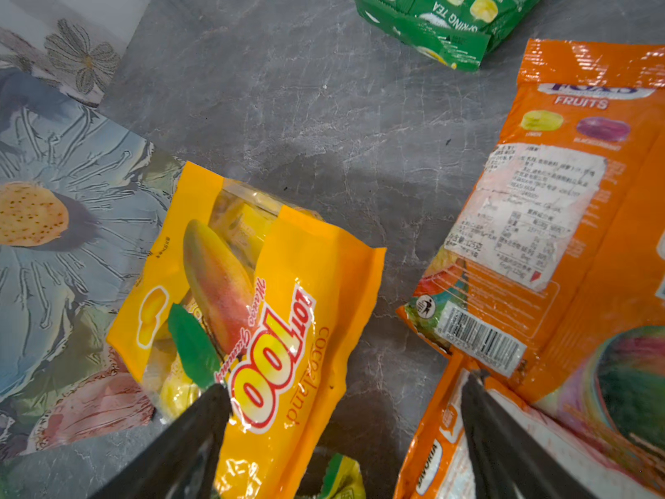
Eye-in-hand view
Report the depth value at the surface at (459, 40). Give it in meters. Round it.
0.16 meters or so.
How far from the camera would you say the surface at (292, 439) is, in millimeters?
Its depth is about 129 millimeters.
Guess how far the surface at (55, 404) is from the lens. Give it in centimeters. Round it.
Somewhere near 20 centimeters.
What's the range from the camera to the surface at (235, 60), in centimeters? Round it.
Its depth is about 33 centimeters.
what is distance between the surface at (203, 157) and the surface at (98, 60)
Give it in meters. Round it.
Roughly 0.44 meters.
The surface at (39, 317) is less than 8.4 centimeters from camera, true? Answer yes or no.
no
